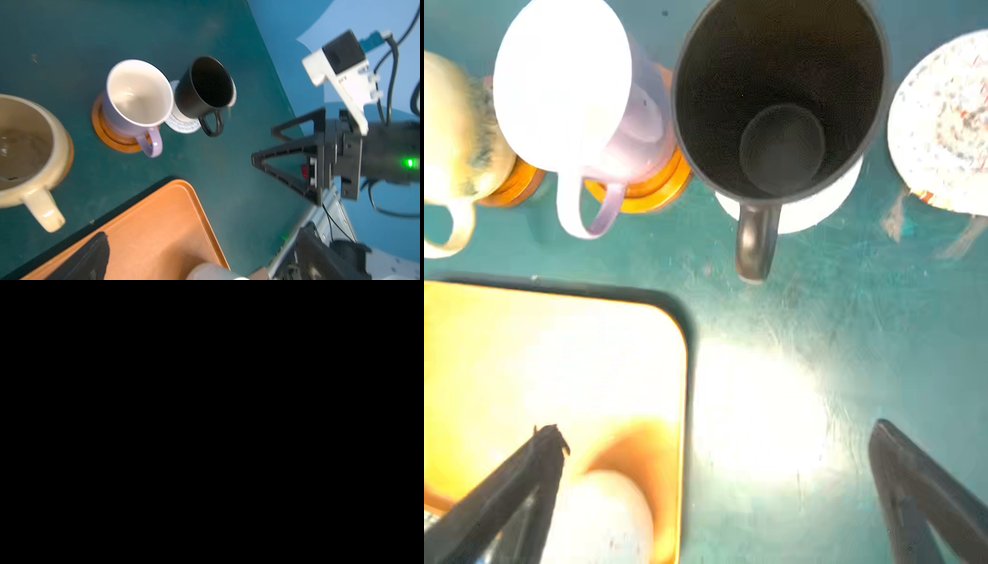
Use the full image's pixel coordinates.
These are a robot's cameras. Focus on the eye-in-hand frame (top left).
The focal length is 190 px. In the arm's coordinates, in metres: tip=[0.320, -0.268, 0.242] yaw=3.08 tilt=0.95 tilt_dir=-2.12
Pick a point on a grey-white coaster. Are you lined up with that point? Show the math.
Grey-white coaster: pixel (184, 126)
Spot straight below the gripper: (116, 214)
Gap right in the image ≈ 0.104 m
Gap up in the image ≈ 0.146 m
Image right, in the arm's axes = (cos(yaw), sin(yaw)) = (cos(3.08), sin(3.08)) = (-0.998, 0.062)
Image up, in the arm's axes = (-sin(yaw), cos(yaw)) = (-0.062, -0.998)
Move = gap right × image right + gap up × image up = 0.104 × (-0.998, 0.062) + 0.146 × (-0.062, -0.998) = (-0.113, -0.139) m
Goal = tip + move = (0.320, -0.268) + (-0.113, -0.139) = (0.207, -0.407) m
Length of the move = √((-0.113)² + (-0.139)²) = 0.179 m
Lined up (within 0.02 m)? 0.179 ≥ 0.02, so no
